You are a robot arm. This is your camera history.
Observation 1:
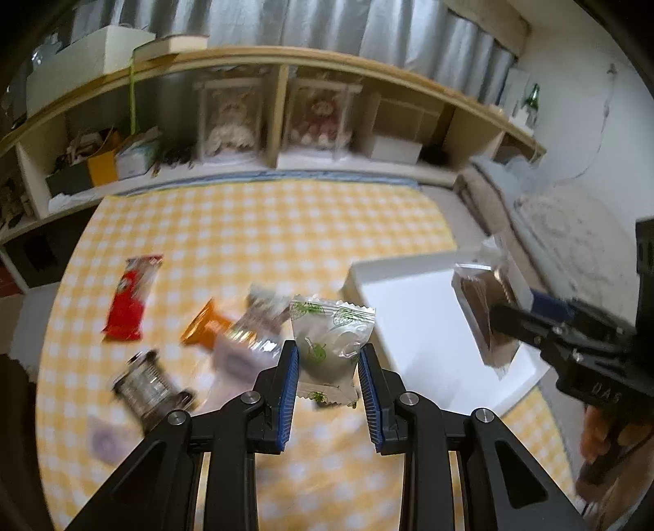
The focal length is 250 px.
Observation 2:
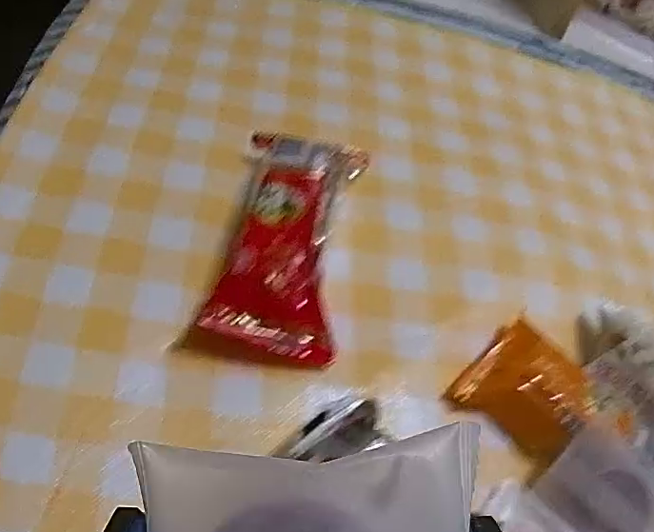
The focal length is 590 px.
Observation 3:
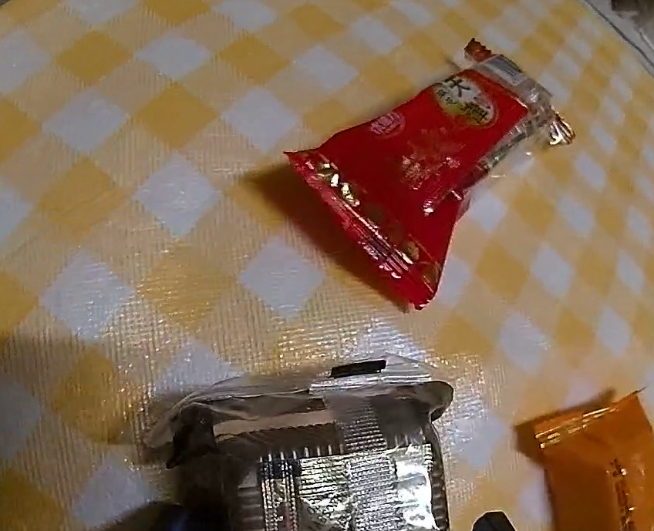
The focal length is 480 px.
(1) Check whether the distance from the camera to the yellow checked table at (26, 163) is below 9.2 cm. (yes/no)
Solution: no
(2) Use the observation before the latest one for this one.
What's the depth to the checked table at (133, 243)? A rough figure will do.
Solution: I'd say 28 cm.
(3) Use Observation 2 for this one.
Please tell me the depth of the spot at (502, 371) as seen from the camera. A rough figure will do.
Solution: I'd estimate 28 cm.
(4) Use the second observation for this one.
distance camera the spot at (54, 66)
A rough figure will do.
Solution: That's 33 cm.
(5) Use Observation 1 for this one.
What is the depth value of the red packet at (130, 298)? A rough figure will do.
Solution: The depth is 27 cm.
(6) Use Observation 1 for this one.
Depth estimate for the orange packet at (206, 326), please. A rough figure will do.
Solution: It's 28 cm away.
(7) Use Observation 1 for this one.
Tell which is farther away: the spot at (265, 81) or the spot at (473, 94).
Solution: The farther one is the spot at (473, 94).
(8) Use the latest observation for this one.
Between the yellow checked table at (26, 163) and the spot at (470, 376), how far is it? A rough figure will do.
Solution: I get 18 cm.
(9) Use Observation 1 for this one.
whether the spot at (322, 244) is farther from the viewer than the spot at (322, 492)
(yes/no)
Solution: yes
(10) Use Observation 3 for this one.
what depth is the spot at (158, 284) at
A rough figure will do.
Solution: It's 15 cm away.
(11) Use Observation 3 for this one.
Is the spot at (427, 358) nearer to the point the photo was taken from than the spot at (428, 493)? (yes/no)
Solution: no
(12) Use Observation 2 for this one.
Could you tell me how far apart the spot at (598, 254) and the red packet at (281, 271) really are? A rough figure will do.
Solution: About 22 cm apart.
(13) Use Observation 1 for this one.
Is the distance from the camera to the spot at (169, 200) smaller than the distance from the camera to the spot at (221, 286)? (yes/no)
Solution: no
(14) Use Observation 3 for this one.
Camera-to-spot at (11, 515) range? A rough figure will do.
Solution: About 11 cm.
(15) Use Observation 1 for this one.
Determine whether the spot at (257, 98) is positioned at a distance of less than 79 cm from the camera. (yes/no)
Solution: yes
